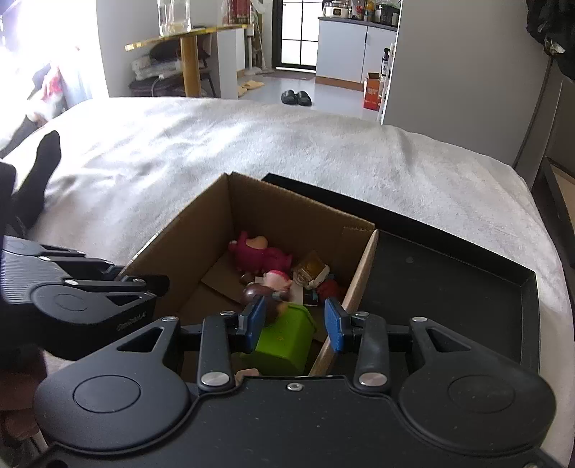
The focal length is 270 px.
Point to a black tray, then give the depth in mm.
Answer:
(449, 288), 279 mm

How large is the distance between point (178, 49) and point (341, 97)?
148.2 cm

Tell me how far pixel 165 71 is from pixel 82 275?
1617mm

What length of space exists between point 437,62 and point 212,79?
1415 mm

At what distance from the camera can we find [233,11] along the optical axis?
30.74 inches

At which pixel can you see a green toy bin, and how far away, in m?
(288,338), 0.185 m

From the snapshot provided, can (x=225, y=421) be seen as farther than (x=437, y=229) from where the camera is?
No

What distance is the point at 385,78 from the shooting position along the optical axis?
1.475 m

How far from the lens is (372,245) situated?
0.649 ft

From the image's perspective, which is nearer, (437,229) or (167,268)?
(167,268)

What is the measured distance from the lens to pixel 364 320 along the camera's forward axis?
0.305ft

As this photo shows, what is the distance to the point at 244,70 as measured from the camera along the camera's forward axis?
2681 mm

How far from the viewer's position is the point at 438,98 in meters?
1.208

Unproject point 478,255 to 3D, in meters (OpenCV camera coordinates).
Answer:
(0.239, 0.024, 0.288)

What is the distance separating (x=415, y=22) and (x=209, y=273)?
153.3 centimetres

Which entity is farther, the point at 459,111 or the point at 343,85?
the point at 343,85

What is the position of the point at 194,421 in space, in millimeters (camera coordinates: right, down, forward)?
(-20, 37, 42)

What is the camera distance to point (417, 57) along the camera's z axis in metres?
1.098

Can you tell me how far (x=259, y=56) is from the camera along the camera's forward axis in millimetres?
2713
